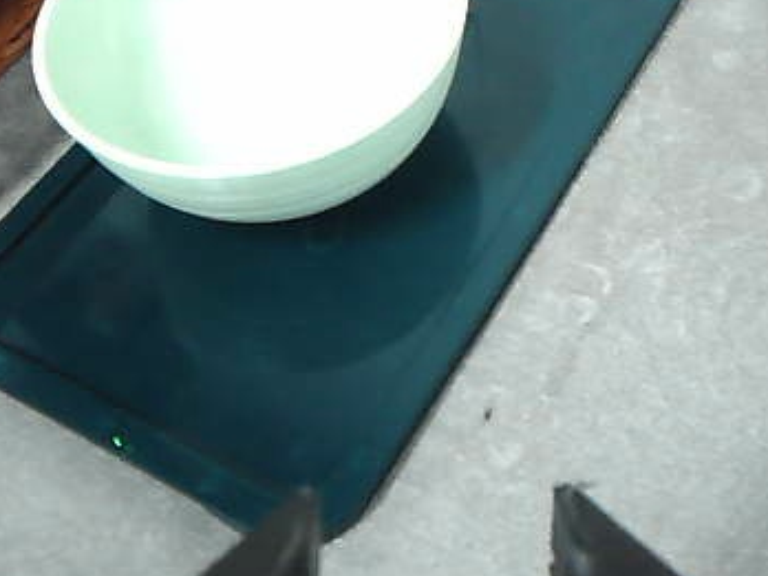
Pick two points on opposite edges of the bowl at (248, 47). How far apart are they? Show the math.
Physical span ≈ 12.9 cm
Opposite edges: (34, 44), (460, 44)
Span in the image = 460 − 34 = 426 px
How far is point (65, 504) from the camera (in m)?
0.290
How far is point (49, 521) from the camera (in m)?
0.287
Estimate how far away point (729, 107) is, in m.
0.347
